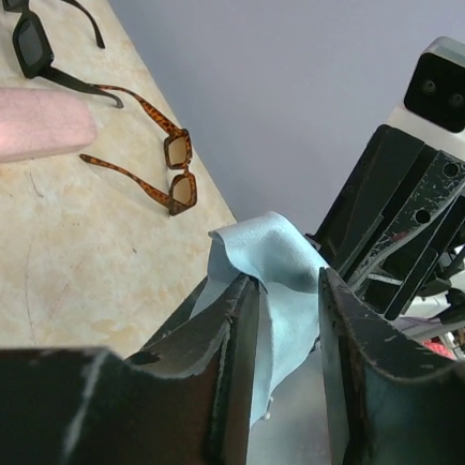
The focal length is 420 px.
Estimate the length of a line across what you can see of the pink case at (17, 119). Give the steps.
True size: about 6.7 cm
Endpoints: (17, 88), (17, 160)
Apparent size = 160 - 88 = 72 px
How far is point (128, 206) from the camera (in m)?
0.502
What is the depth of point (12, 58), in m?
0.437
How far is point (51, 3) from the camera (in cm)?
54.0
